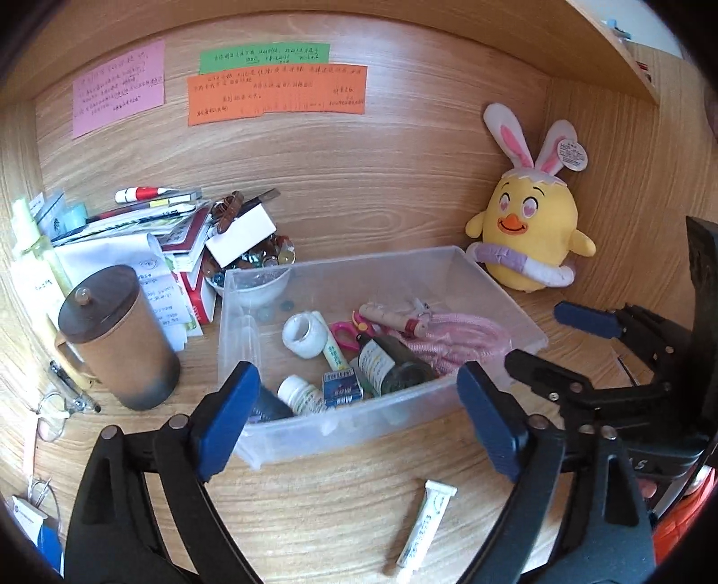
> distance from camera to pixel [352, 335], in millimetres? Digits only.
282
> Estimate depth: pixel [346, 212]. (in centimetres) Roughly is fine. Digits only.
36
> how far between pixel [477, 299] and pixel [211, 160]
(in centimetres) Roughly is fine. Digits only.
34
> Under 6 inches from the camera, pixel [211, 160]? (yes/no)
no
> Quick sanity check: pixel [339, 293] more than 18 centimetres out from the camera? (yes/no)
yes
